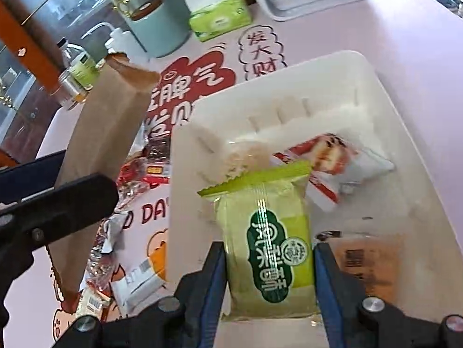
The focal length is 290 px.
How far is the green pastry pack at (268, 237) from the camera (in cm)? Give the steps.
Physical size ≈ 6.2 cm
Endpoints: (253, 171), (287, 318)
Size in the image = √((287 − 253)² + (318 − 171)²) = 151 px
Distance = focal length × physical size / size in the image = 290 × 6.2 / 151 = 11.9 cm
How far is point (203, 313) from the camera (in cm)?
7.5
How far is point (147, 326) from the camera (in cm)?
6.4
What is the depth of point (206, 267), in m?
0.097
